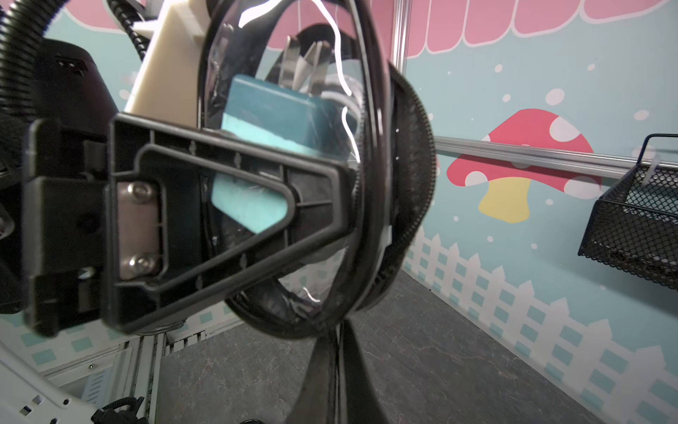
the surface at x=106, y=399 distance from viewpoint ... 453 millimeters
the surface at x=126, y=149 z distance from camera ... 75 millimeters
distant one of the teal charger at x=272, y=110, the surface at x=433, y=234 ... the surface at x=433, y=234
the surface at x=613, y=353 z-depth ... 438 millimeters
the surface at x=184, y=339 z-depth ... 598 millimeters
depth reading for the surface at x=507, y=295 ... 585 millimeters
